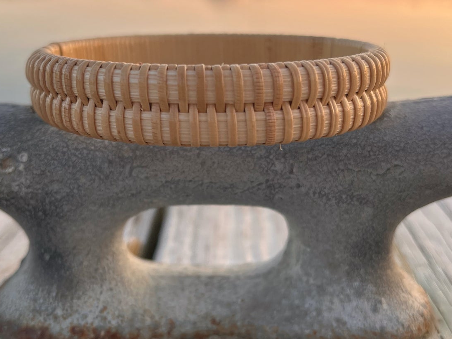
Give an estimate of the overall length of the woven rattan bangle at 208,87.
0.071 metres

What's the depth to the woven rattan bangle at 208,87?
0.154 metres

